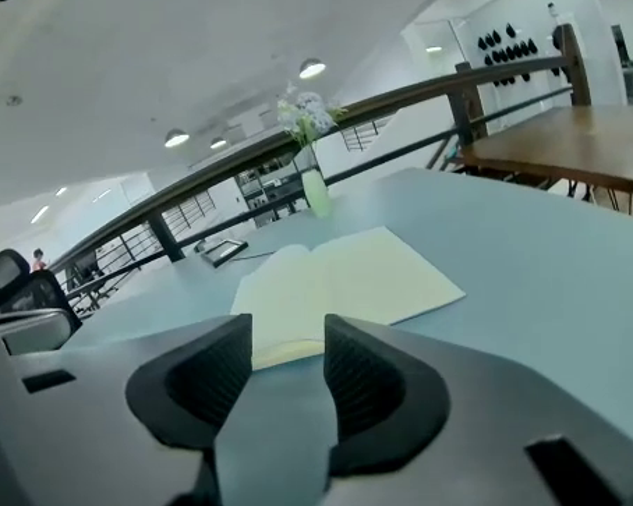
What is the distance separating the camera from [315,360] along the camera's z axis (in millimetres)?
206

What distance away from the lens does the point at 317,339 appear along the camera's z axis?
22.2 cm

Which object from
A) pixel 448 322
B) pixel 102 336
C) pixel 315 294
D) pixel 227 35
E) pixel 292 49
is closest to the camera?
pixel 448 322

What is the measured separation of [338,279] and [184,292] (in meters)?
0.37

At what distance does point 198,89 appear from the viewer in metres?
2.97

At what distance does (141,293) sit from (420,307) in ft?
2.37

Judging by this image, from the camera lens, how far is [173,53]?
1.81 metres

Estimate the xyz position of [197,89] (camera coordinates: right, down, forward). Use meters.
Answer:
(-2.286, -3.158, 2.944)

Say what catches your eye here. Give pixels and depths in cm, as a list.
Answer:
- notebook (349,280): 29.3 cm

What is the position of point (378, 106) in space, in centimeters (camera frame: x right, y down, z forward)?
(24.1, -51.5, 64.5)

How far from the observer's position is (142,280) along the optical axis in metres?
0.63

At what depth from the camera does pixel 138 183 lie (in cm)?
408.4

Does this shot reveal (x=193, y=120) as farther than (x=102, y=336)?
Yes

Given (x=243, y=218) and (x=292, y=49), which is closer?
(x=243, y=218)

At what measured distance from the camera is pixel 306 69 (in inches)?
109.78

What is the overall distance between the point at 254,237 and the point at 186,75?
13.227ft

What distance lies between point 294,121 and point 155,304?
548mm

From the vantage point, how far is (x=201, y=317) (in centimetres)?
33.7
